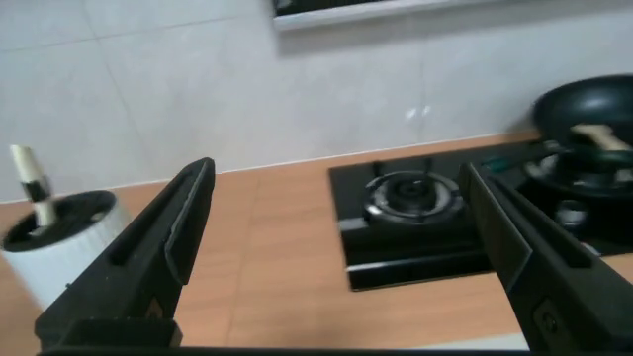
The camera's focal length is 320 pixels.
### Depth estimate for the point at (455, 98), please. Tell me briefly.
That's 0.880 metres.

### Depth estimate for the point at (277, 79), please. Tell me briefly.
That's 0.820 metres.

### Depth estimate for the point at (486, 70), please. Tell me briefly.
That's 0.845 metres.

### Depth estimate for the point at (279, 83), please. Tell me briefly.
That's 0.825 metres.

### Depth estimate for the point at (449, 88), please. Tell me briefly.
That's 0.863 metres.

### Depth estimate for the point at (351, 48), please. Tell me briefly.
That's 0.793 metres.

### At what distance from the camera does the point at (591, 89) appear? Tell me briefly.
The point at (591, 89) sits about 0.702 metres away.

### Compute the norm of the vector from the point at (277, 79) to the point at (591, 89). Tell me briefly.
About 0.715 metres.

